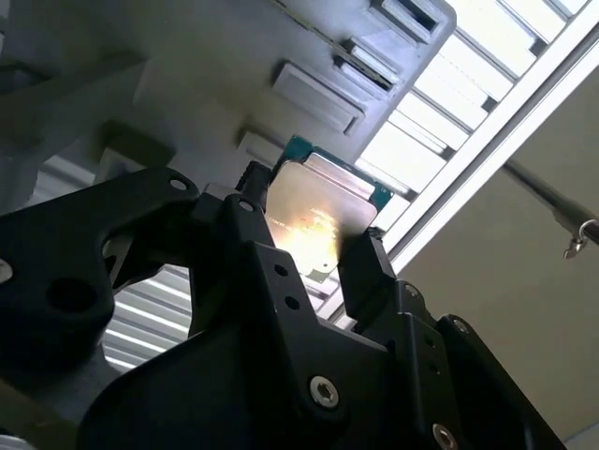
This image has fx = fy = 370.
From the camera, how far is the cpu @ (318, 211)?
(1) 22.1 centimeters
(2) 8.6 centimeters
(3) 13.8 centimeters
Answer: (3)
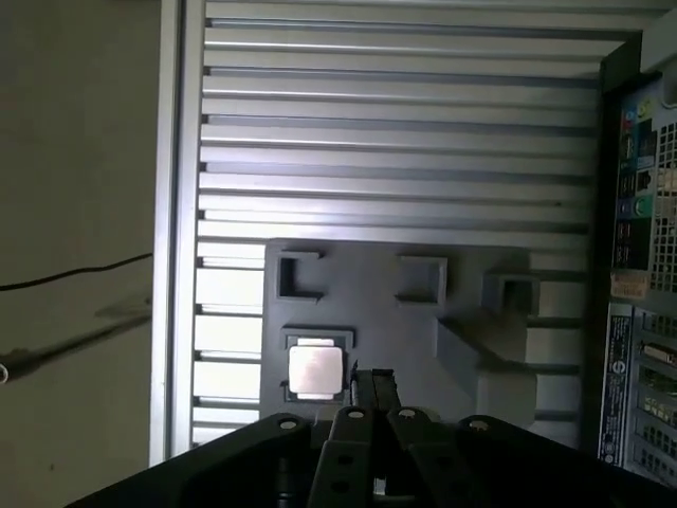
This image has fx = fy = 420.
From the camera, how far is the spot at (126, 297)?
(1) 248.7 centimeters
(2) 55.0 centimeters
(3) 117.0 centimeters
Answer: (3)
